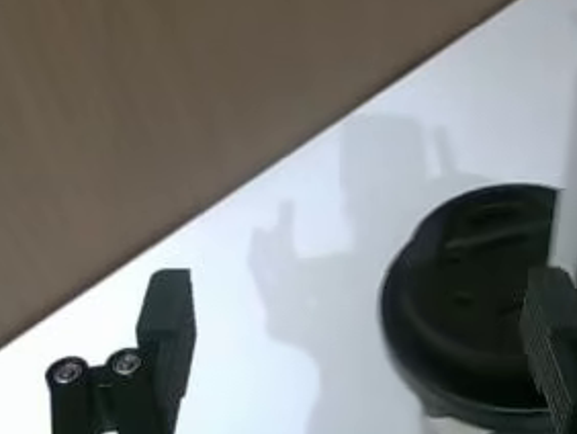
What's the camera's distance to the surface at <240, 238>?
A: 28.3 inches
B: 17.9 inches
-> B
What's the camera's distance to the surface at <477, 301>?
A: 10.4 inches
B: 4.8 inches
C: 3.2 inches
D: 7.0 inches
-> A
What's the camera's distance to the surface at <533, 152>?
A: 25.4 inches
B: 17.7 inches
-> B
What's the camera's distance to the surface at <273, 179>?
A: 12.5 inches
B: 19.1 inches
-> B
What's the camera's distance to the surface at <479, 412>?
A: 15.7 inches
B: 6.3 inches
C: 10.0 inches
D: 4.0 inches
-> C
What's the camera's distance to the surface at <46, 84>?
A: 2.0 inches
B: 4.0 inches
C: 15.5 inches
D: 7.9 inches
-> C
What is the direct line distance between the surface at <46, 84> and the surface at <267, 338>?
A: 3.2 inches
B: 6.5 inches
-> B
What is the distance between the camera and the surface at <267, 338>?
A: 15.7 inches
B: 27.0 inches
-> A
